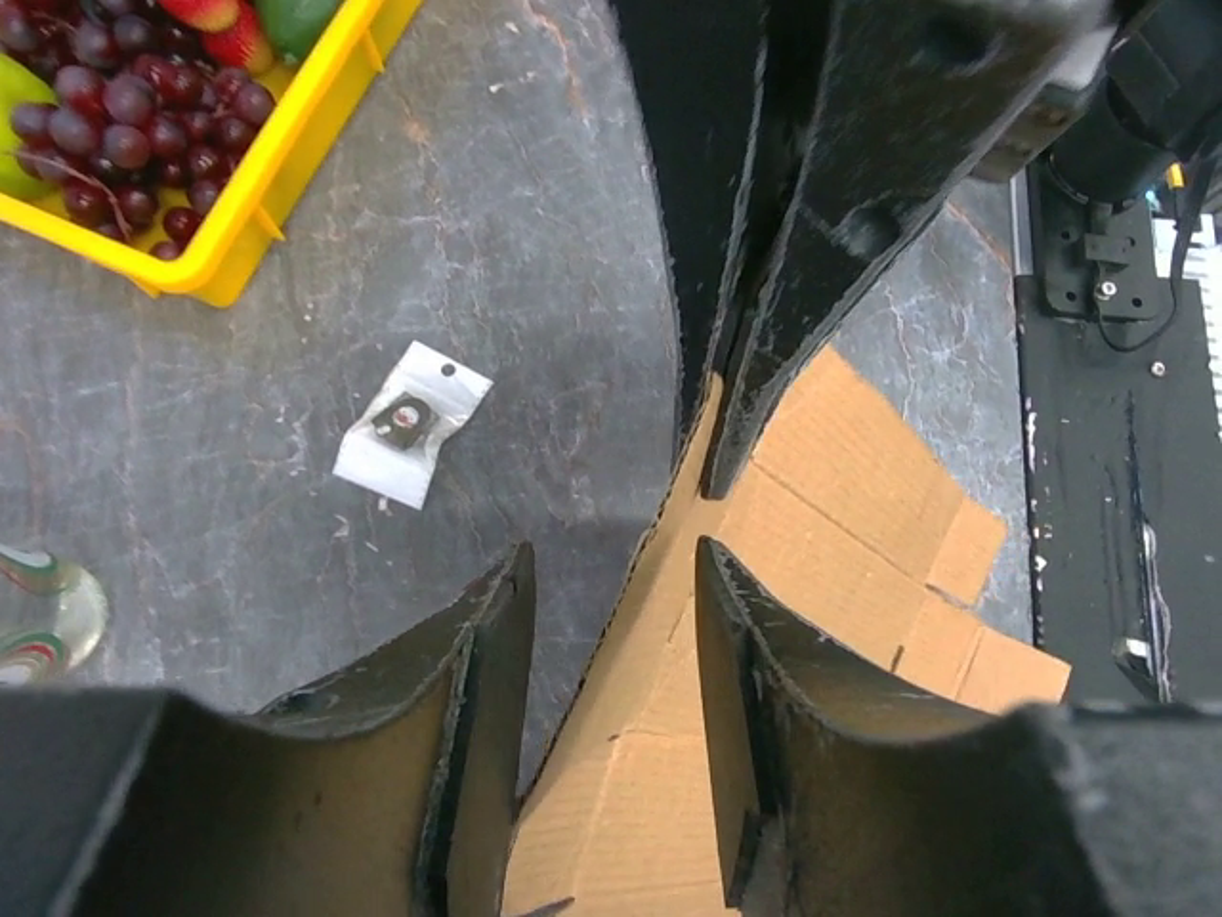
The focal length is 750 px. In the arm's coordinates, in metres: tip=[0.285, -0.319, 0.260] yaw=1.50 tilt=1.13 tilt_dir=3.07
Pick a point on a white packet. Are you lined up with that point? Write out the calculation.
White packet: pixel (430, 392)
Spot straight below the gripper: (618, 623)
Offset right in the image ≈ -0.102 m
Offset up in the image ≈ 0.124 m
Image right, in the arm's axes = (cos(yaw), sin(yaw)) = (cos(1.50), sin(1.50)) = (0.071, 0.997)
Image up, in the arm's axes = (-sin(yaw), cos(yaw)) = (-0.997, 0.071)
Move = offset right · image right + offset up · image up = -0.102 · (0.071, 0.997) + 0.124 · (-0.997, 0.071) = (-0.131, -0.093) m
Goal = tip + move = (0.285, -0.319) + (-0.131, -0.093) = (0.154, -0.412) m
Length of the move = √((-0.131)² + (-0.093)²) = 0.161 m
Lined up (within 0.02 m)? 0.161 ≥ 0.02, so no
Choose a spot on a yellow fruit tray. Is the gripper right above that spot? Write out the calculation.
Yellow fruit tray: pixel (319, 96)
Spot straight below the gripper: (618, 623)
Offset right in the image ≈ -0.155 m
Offset up in the image ≈ 0.270 m
Image right, in the arm's axes = (cos(yaw), sin(yaw)) = (cos(1.50), sin(1.50)) = (0.071, 0.997)
Image up, in the arm's axes = (-sin(yaw), cos(yaw)) = (-0.997, 0.071)
Move = offset right · image right + offset up · image up = -0.155 · (0.071, 0.997) + 0.270 · (-0.997, 0.071) = (-0.280, -0.135) m
Goal = tip + move = (0.285, -0.319) + (-0.280, -0.135) = (0.005, -0.454) m
Length of the move = √((-0.280)² + (-0.135)²) = 0.311 m
Lined up (within 0.02 m)? 0.311 ≥ 0.02, so no
